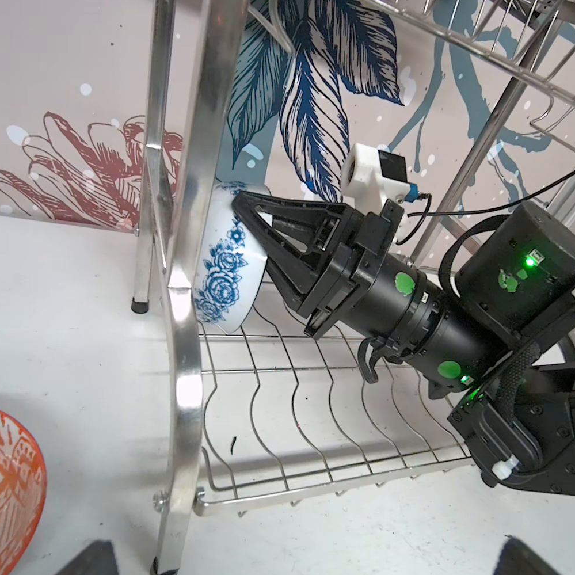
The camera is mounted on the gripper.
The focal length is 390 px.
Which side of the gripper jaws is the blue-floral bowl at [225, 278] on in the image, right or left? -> left
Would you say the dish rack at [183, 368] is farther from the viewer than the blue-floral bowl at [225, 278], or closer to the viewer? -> closer
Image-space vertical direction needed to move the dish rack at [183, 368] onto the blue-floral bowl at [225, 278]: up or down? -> up
